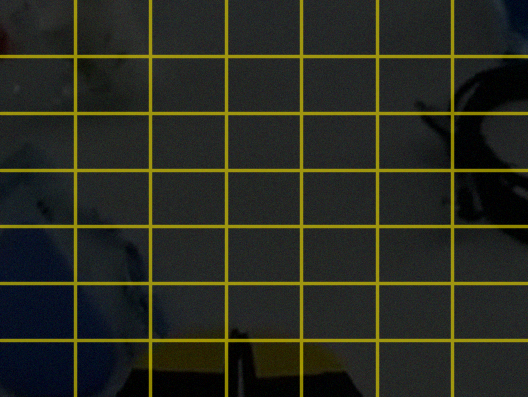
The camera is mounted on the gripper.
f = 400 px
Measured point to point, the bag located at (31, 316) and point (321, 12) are 269 mm apart.
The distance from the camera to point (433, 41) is 226 mm.
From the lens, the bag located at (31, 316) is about 172 mm away.
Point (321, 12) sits 270 mm from the camera.
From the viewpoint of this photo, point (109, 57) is 240 mm away.
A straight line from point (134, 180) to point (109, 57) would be 85 mm long.
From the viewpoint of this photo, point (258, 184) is 204 mm away.
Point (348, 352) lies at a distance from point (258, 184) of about 94 mm.
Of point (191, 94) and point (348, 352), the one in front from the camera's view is point (348, 352).
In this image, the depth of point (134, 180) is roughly 229 mm.
